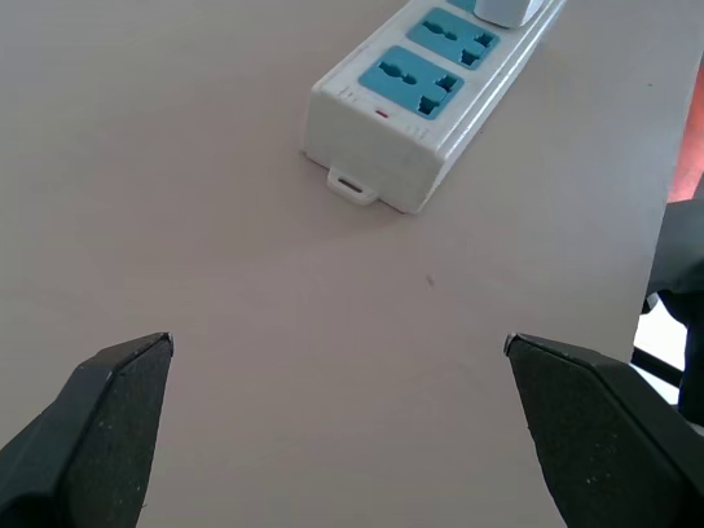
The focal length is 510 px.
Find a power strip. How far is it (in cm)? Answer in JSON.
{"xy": [397, 110], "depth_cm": 19.5}
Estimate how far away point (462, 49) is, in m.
0.219
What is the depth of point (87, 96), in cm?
22.0
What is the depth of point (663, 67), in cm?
29.5
